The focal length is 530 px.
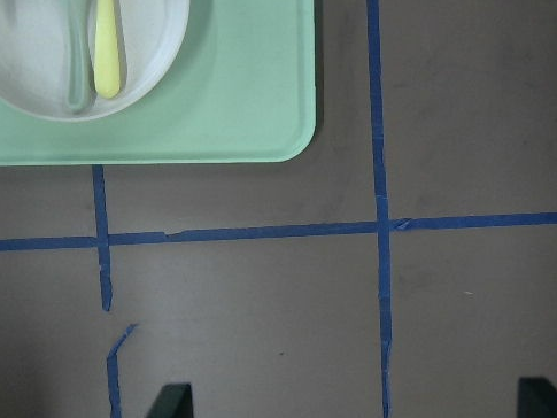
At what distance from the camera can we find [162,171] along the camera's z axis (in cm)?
46.9

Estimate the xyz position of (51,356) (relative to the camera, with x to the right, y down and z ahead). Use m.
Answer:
(-0.205, 0.133, 0.495)

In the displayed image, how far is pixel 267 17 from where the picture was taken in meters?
0.445

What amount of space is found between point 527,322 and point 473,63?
23.0 cm

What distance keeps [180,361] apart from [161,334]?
3.0 centimetres

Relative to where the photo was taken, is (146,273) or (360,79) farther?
(146,273)

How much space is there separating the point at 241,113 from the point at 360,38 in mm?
118

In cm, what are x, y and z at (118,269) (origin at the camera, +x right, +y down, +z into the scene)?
(-14.1, 5.3, 48.1)

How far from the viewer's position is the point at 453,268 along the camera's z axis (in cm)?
45.9

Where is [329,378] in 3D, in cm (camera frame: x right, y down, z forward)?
(4.5, 15.2, 47.8)

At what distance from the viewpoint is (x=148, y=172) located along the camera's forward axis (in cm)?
47.0

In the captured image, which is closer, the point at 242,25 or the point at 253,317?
the point at 242,25

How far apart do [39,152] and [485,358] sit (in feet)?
1.412

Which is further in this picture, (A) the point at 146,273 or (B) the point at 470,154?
(A) the point at 146,273

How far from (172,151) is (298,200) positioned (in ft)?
0.379

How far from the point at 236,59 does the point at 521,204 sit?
27.5 centimetres

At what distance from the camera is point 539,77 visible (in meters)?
0.435

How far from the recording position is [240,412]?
48.8cm

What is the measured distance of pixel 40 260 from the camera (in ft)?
1.594

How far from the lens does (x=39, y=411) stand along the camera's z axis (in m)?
0.502

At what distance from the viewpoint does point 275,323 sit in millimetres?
476
